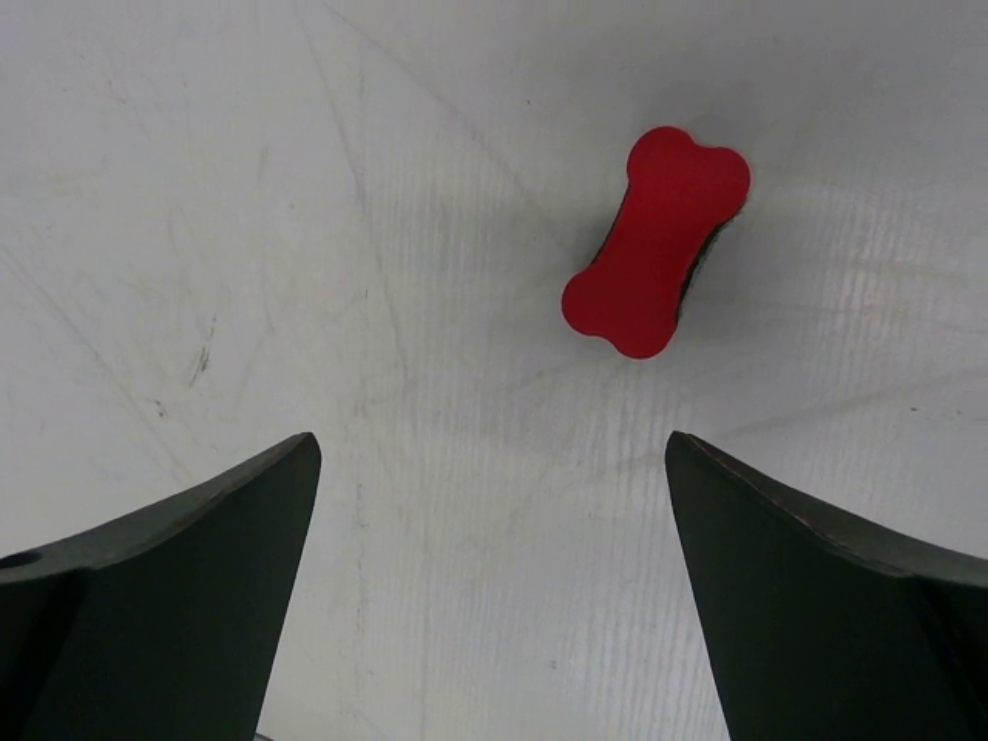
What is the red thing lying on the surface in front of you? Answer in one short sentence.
It is a bone-shaped object that looks like an eraser.
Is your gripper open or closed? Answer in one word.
Open
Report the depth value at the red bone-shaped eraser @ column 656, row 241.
19.4 centimetres
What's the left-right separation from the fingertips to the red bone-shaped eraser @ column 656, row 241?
right by 5.3 centimetres
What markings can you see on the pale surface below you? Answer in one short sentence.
The surface has faint grey streaks and a few small dark scuff marks.
